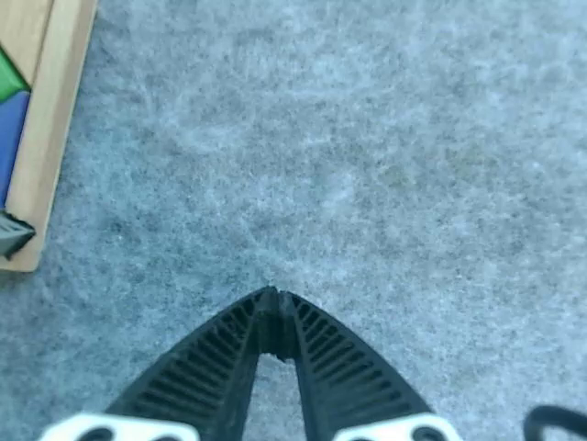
(1) Report the depth value at the point at (398, 413). No need to be exact.
Solution: About 8 cm.
(2) How far is the point at (16, 397) from me, looking through this camera? No need to be exact.
Solution: It's roughly 13 cm from the lens.
(3) Next: the point at (167, 391) or the point at (549, 164), which is closer to the camera?
Solution: The point at (167, 391) is in front.
(4) Depth of the point at (260, 401) from the viewer? No need to be exact.
Solution: Its depth is about 13 cm.
(5) does the camera sit more than 16 cm from the point at (499, 369)
Reply YES or NO.
Solution: NO.
(6) How much distance separates the camera from the point at (179, 313)? No need to be exact.
Solution: Looks like 13 cm.
(7) I'd like to know the distance between the point at (499, 369) and the point at (179, 313). No need to be exact.
Solution: Approximately 10 cm.
